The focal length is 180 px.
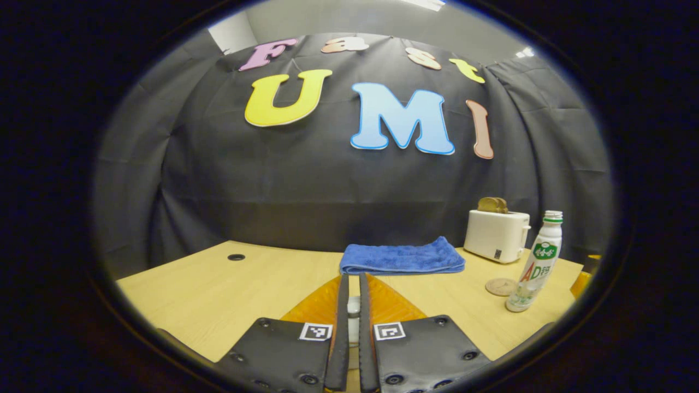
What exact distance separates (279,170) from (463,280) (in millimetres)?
655

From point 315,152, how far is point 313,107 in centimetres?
20.6

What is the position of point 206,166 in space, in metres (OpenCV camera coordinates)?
(-0.569, -0.162, 0.505)

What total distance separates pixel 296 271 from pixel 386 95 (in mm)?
736

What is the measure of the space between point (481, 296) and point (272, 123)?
836mm

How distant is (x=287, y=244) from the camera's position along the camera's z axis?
570 millimetres

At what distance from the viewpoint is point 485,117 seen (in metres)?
0.550

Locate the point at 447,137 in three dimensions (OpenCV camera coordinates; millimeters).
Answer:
(368, -277, 542)

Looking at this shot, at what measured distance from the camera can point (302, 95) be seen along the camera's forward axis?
534mm

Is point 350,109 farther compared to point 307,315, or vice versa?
point 350,109

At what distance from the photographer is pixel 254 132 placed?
1.730 feet

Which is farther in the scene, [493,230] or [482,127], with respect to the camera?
[482,127]

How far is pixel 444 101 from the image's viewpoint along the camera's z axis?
1.780 feet

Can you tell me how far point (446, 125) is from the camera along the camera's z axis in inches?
21.37

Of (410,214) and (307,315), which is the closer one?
(307,315)

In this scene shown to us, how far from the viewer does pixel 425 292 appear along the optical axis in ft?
0.995

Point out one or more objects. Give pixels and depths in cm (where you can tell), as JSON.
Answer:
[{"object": "round coaster", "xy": [501, 286]}, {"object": "bottle", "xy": [535, 265]}, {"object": "teapot lid", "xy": [354, 307], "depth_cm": 8.0}, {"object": "folded blue towel", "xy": [402, 256], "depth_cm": 44.1}]

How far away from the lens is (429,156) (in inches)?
21.46
